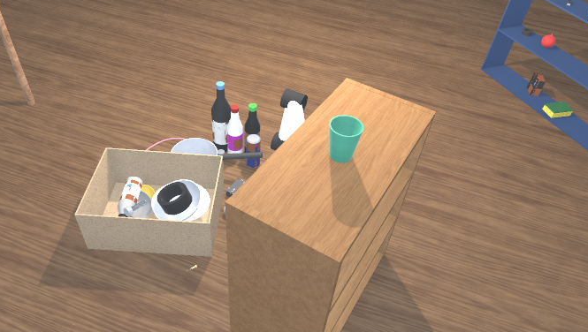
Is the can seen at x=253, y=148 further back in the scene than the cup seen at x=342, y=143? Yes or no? Yes
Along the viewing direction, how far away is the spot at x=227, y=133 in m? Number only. 1.78
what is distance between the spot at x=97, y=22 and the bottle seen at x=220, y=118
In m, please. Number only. 1.28
